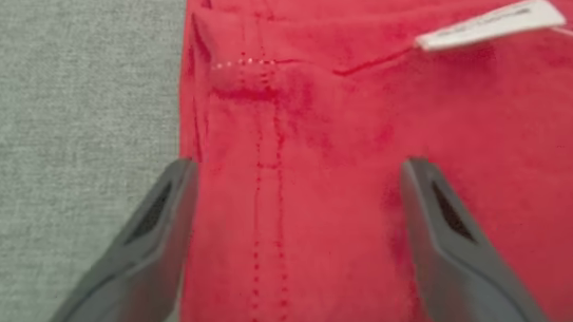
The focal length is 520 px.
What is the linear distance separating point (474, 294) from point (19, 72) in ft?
0.410

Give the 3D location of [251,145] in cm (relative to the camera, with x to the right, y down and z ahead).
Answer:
(-0.8, -0.4, 12.1)

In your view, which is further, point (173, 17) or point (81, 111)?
point (173, 17)

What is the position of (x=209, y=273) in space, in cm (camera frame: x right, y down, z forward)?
(-1.5, 2.2, 10.4)

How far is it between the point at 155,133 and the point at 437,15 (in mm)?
84

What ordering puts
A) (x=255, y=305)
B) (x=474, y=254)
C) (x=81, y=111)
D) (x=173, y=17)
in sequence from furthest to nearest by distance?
(x=173, y=17)
(x=81, y=111)
(x=255, y=305)
(x=474, y=254)

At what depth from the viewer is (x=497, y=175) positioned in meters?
0.114

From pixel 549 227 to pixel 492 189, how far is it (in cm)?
1.4

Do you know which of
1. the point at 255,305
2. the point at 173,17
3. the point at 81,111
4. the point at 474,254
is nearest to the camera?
the point at 474,254

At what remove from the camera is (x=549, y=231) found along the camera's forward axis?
108 mm

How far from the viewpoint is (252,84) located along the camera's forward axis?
0.126 metres

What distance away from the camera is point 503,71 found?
0.404 feet

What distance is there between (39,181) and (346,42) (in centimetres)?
8.3

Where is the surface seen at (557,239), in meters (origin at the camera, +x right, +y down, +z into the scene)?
(0.057, 0.016, 0.108)

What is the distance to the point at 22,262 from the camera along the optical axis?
10.8 centimetres

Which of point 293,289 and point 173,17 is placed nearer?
point 293,289

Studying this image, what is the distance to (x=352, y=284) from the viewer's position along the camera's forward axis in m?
0.104

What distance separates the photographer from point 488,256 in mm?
79

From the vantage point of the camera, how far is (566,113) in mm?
118

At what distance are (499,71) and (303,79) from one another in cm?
4.8

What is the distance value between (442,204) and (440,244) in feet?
0.040

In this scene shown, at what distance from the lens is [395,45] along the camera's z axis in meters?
0.138
